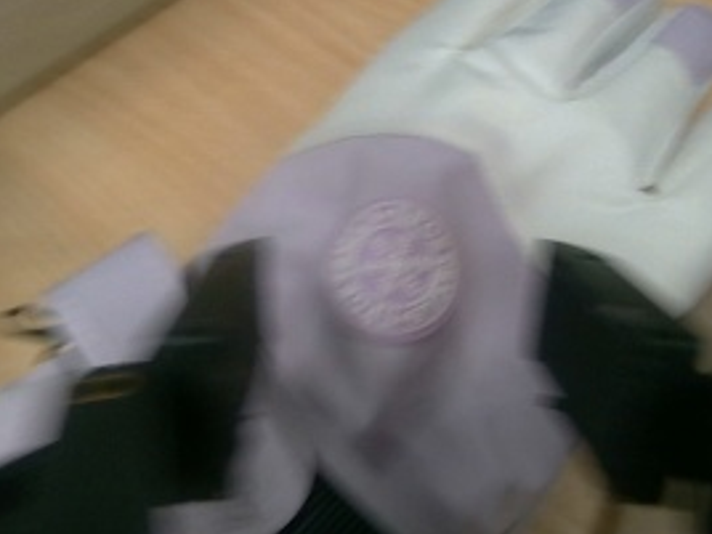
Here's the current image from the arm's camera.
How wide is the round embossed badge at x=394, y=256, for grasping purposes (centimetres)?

2.2 centimetres

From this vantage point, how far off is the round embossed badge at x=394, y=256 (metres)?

0.098 metres

